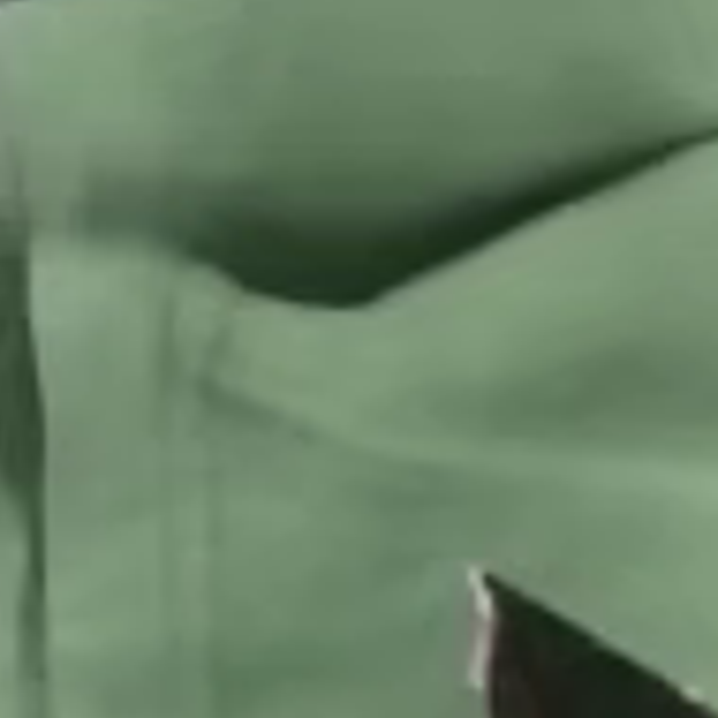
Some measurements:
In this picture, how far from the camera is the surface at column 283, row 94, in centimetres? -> Roughly 23.4cm
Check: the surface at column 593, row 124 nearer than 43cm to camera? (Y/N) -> Y
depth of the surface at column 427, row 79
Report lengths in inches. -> Roughly 9.3in
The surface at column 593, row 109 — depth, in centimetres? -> Roughly 23.9cm
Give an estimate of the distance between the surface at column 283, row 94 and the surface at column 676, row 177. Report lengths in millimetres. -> Roughly 53mm
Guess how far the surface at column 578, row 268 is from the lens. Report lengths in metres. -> Roughly 0.241m
